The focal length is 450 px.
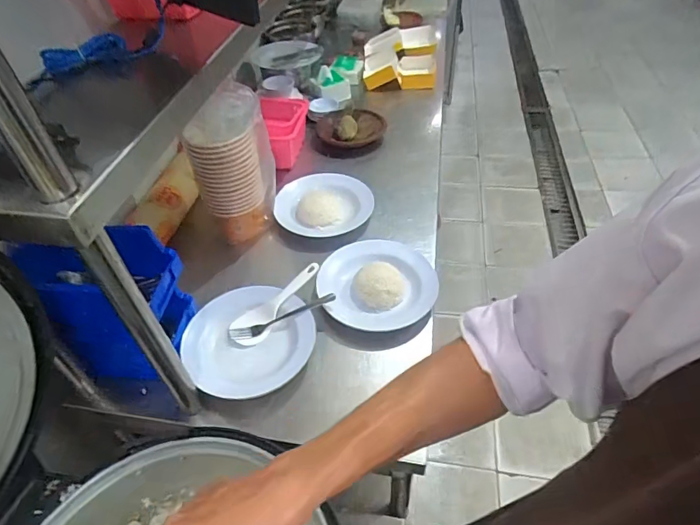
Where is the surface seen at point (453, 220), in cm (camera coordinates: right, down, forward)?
(50.6, -20.8, 223.7)

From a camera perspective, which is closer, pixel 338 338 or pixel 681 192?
pixel 681 192

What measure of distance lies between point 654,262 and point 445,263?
5.910 ft

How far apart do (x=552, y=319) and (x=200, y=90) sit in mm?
598

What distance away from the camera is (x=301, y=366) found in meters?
0.74

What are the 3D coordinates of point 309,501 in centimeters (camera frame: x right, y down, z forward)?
(-3.0, 17.6, 33.4)

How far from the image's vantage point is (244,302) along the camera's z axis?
0.83m

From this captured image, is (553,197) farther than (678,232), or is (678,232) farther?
(553,197)

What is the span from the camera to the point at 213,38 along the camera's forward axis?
75.4cm

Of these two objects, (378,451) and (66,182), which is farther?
(66,182)

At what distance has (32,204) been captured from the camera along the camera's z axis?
415 mm

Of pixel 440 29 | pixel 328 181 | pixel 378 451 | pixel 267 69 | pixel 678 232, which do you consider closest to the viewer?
pixel 678 232

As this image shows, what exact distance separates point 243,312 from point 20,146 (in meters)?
0.48

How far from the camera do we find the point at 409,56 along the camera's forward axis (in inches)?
62.29

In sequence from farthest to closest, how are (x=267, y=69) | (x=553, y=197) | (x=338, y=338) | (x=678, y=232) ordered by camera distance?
(x=553, y=197), (x=267, y=69), (x=338, y=338), (x=678, y=232)

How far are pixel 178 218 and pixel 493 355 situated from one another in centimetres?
82.1

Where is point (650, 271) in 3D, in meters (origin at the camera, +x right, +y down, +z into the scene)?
(0.149, 0.004, 0.230)

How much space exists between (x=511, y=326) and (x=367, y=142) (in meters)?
0.96

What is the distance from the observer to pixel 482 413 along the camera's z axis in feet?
1.38

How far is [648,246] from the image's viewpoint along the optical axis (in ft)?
0.75

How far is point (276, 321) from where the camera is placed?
31.82 inches

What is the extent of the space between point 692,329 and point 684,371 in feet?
0.08

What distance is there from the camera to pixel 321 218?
1.01m
